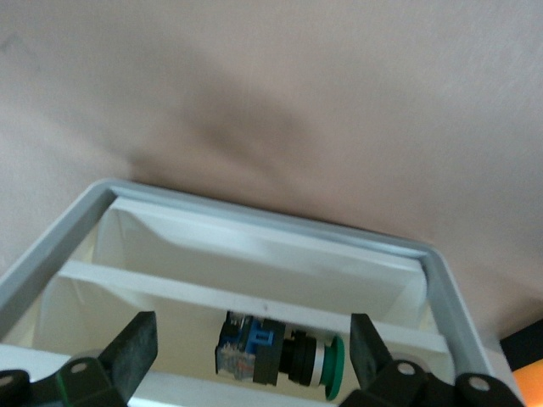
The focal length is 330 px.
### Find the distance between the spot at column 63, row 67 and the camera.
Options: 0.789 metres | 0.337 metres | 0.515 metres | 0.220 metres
0.220 metres

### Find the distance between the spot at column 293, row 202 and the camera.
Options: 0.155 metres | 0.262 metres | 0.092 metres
0.262 metres

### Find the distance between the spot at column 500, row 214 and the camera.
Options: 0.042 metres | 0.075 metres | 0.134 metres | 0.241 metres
0.241 metres

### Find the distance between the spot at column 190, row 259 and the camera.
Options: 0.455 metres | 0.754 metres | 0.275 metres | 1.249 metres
0.275 metres

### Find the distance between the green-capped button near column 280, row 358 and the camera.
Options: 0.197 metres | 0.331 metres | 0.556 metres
0.197 metres

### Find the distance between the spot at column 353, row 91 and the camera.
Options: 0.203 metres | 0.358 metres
0.203 metres

